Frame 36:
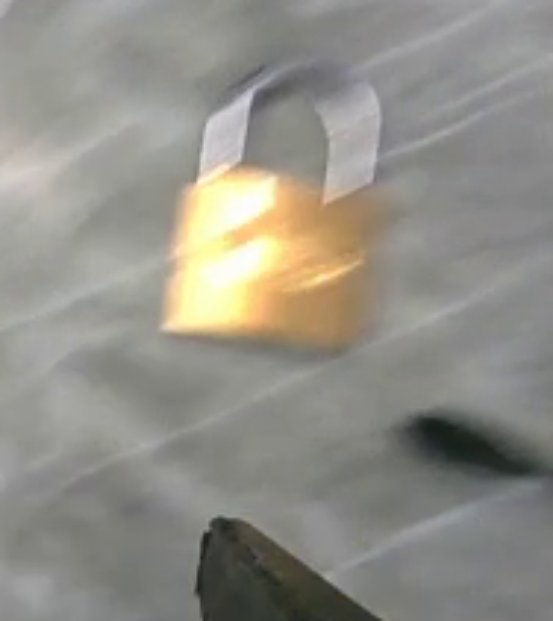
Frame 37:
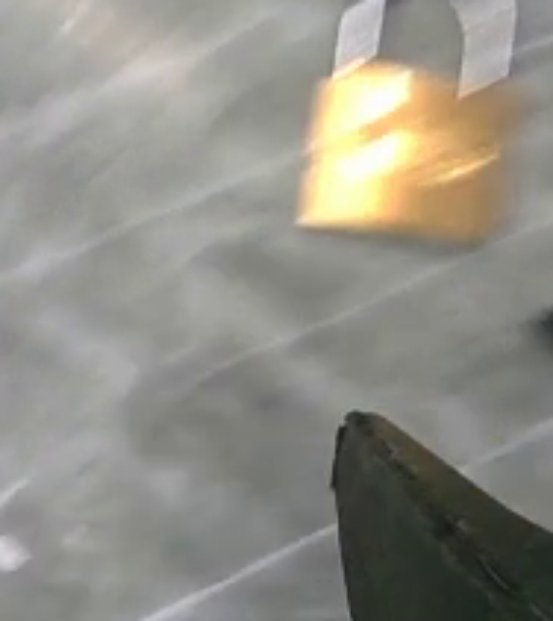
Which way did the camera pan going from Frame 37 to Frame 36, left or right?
right

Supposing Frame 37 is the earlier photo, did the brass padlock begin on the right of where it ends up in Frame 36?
yes

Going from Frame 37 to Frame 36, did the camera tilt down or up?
up

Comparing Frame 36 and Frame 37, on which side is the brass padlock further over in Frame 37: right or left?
right

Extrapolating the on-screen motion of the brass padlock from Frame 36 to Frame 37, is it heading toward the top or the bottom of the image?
the top

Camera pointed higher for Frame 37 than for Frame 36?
no

